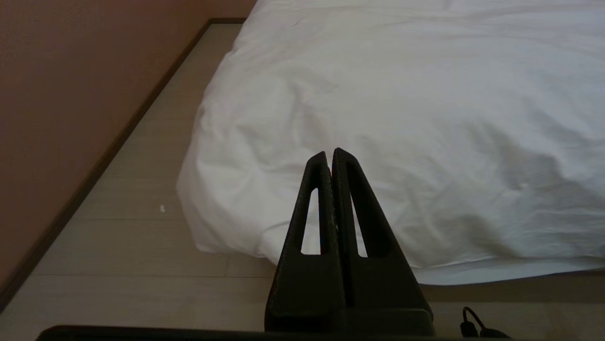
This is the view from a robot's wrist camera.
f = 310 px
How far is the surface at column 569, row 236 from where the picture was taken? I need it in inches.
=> Somewhere near 15.3 in.
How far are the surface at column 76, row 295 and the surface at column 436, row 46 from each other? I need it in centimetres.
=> I'd say 101.0 cm.
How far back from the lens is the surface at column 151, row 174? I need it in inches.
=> Looks like 44.9 in.
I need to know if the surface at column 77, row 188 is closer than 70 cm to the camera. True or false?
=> false
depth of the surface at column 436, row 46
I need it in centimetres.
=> 41.4 cm from the camera.
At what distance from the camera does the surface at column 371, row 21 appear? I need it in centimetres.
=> The camera is 49.0 cm from the surface at column 371, row 21.
